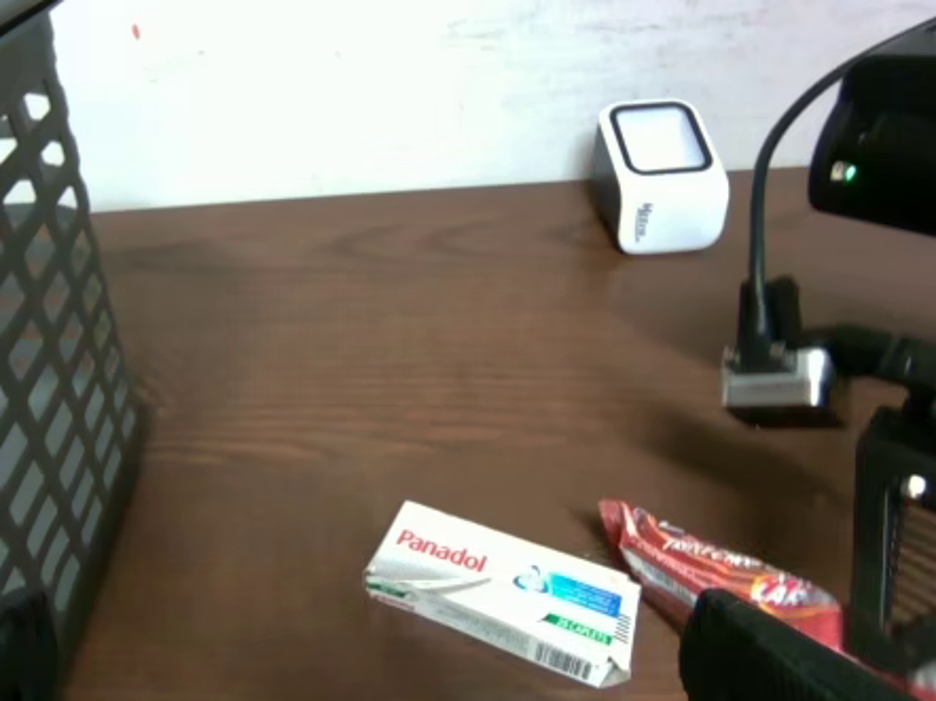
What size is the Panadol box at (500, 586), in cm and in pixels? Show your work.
True size ≈ 12.6 cm
Edges: (385, 540), (633, 640)
Size in pixels = √((633 − 385)² + (640 − 540)²) = 267 px
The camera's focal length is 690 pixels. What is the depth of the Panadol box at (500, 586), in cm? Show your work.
Depth = focal length × true size / size in pixels = 690 × 12.6 / 267 = 32.6 cm
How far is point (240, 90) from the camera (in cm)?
62.1
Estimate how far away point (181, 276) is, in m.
0.598
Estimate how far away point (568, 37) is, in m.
0.593
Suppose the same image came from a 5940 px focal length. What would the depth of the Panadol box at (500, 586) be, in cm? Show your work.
Depth = focal length × true size / size in pixels = 5940 × 12.6 / 267 = 280.3 cm
